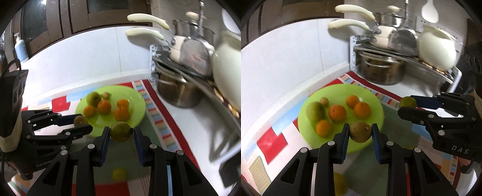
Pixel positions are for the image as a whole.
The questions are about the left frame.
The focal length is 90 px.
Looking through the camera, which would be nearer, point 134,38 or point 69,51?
point 69,51

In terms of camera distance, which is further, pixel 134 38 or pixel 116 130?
pixel 134 38

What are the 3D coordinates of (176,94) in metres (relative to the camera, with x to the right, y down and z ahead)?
(0.162, -0.028, 0.244)

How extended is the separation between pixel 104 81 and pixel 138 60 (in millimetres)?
165

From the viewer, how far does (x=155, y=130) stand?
21.8 cm

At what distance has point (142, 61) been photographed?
14.01 inches

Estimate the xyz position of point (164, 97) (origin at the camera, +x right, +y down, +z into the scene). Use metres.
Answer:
(0.143, -0.021, 0.293)

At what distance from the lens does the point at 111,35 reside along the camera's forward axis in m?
0.27

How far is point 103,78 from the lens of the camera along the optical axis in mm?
363

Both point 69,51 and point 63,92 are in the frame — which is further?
point 63,92

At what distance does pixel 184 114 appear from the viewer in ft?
0.80

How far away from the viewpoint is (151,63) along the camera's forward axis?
32.4 cm

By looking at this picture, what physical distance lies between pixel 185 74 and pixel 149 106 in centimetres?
14.8

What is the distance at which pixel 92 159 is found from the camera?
0.07 m

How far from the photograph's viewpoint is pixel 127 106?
270mm

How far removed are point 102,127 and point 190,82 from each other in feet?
0.86

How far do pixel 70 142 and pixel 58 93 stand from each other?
0.34 metres

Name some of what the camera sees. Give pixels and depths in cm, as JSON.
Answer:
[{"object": "green round fruit", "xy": [120, 132], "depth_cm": 10.8}]
